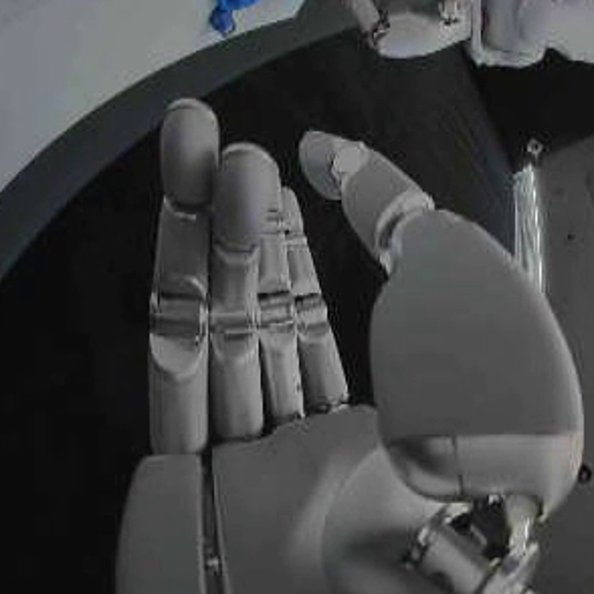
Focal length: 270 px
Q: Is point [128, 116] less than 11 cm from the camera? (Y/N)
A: N
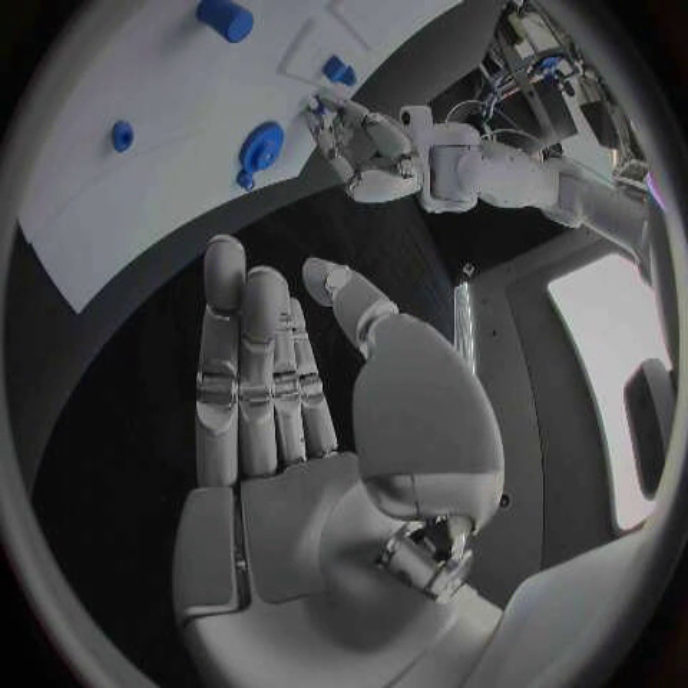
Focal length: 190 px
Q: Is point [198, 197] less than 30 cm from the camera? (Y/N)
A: Y
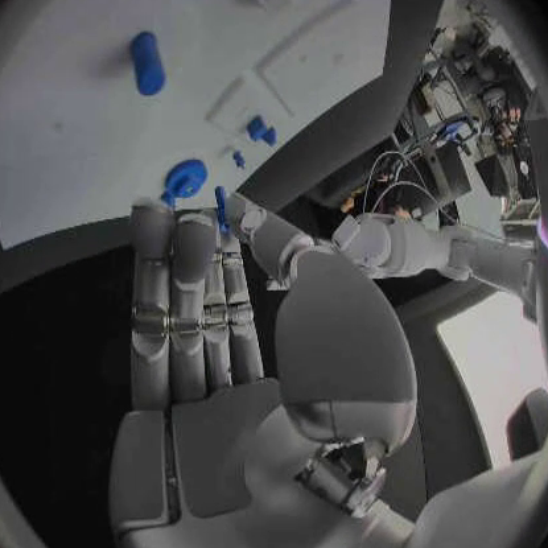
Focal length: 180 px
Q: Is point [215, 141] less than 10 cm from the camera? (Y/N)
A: N
